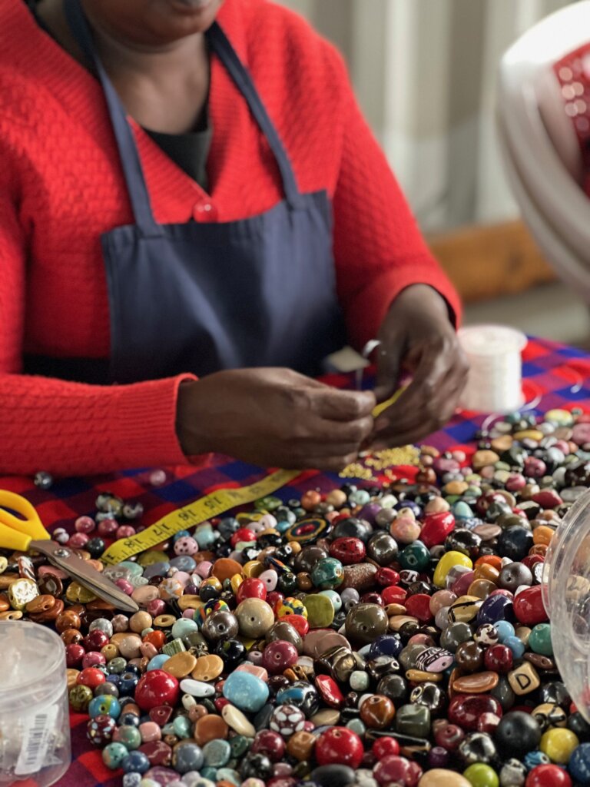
Q1. For this image, determine the depth of the blue bead at column 246, row 691. I need it in millimeters. Answer in JSON.
A1. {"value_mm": 850}

Q2. Which of the point at column 253, row 207 or the red bead at column 471, row 709 is the shorter distance from the camera? Answer in JSON.
A2. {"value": "red bead at column 471, row 709"}

Q3. What's the camera depth reading for the brown bead at column 476, row 683? I need it in millimeters. Answer in JSON.
A3. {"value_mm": 843}

Q4. Which one is farther, camera-wise: the point at column 535, row 53 or the point at column 147, row 320? Answer in JSON.
A4. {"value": "point at column 147, row 320"}

